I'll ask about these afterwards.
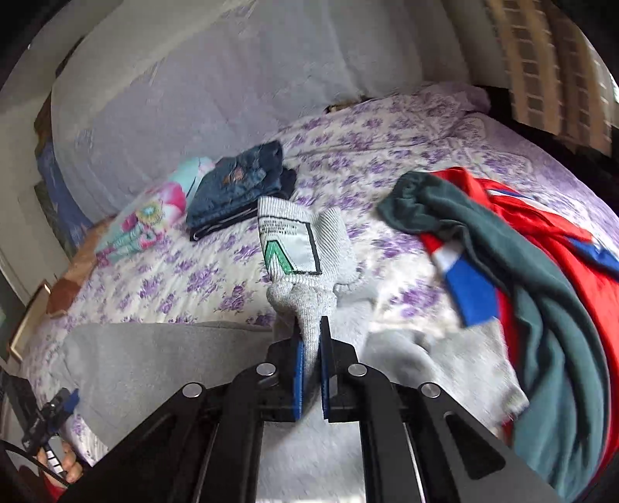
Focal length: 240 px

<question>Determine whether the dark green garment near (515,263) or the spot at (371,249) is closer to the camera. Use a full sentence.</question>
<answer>For the dark green garment near (515,263) versus the spot at (371,249), closer to the camera is the dark green garment near (515,263).</answer>
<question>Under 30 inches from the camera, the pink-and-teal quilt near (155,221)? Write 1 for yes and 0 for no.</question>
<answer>1</answer>
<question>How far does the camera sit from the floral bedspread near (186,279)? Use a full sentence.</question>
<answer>Relative to the camera, the floral bedspread near (186,279) sits at a depth of 15.1 inches.</answer>
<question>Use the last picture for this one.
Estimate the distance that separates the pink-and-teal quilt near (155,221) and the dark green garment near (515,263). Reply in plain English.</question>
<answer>Straight-line distance, the pink-and-teal quilt near (155,221) to the dark green garment near (515,263): 28.6 inches.</answer>
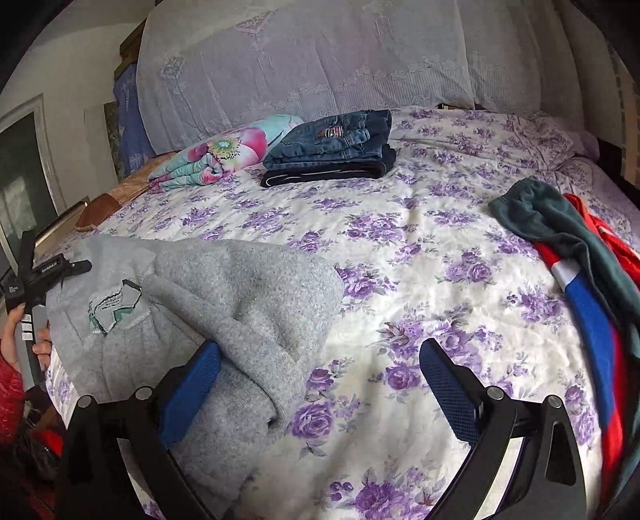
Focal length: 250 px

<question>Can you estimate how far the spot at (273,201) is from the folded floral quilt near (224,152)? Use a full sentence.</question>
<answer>The direct distance between the folded floral quilt near (224,152) and the spot at (273,201) works out to 10.8 inches.</answer>
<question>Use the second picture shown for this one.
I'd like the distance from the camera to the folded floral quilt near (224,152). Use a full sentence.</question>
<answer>The depth of the folded floral quilt near (224,152) is 20.4 inches.</answer>
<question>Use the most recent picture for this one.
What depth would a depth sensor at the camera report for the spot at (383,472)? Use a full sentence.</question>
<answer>The distance from the camera to the spot at (383,472) is 3.3 inches.</answer>
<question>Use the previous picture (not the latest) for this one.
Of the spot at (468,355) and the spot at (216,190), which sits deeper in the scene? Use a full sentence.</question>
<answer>Looking at the spot at (468,355) and the spot at (216,190), the one further back is the spot at (216,190).</answer>
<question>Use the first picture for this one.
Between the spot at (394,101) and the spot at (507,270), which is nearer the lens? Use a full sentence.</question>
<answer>In the comparison between the spot at (507,270) and the spot at (394,101), the closer to the camera is the spot at (507,270).</answer>
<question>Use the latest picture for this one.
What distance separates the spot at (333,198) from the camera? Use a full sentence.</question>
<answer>Seen from the camera, the spot at (333,198) lies at a depth of 13.5 inches.</answer>
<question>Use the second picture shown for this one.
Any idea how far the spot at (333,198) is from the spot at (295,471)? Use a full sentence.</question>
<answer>From the spot at (333,198) to the spot at (295,471) it is 12.8 inches.</answer>
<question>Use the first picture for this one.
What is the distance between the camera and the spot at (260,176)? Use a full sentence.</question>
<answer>Looking through the camera, the spot at (260,176) is about 17.5 inches away.</answer>
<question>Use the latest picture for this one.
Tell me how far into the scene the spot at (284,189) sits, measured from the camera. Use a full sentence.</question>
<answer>Relative to the camera, the spot at (284,189) sits at a depth of 17.0 inches.</answer>
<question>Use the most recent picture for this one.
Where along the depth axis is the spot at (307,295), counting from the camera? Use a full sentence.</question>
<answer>The estimated depth of the spot at (307,295) from the camera is 5.2 inches.</answer>
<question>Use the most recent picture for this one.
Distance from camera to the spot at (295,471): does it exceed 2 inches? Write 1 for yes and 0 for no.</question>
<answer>1</answer>
